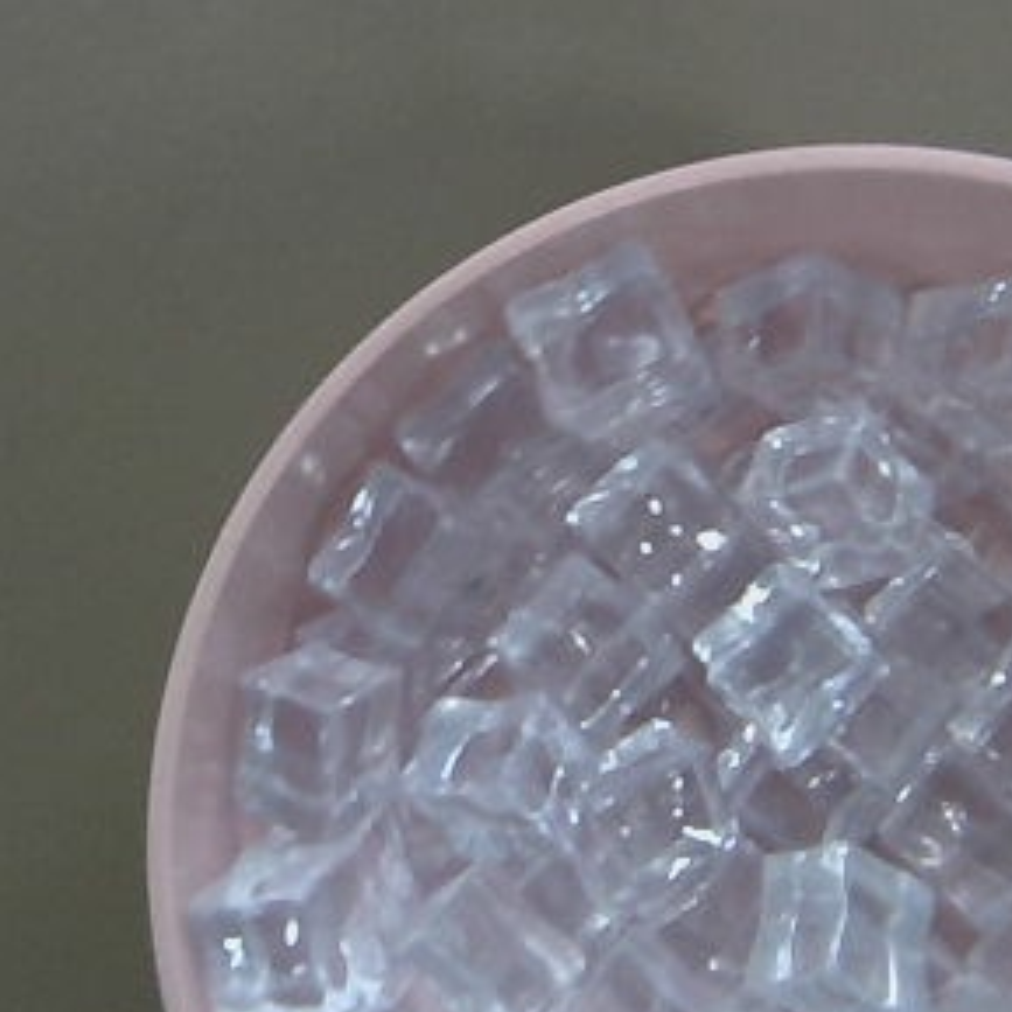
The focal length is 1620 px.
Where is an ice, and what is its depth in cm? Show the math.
Position in the image: (842, 936)
Endpoints: (759, 936), (923, 947)
Size in the image = √((923 - 759)² + (947 - 936)²) = 164 px
True size ≈ 2.7 cm
Depth = focal length · true size / size in the image = 1620 · 2.7 / 164 = 26.7 cm
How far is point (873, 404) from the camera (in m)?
0.272
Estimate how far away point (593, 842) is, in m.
0.271
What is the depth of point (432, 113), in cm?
33.5
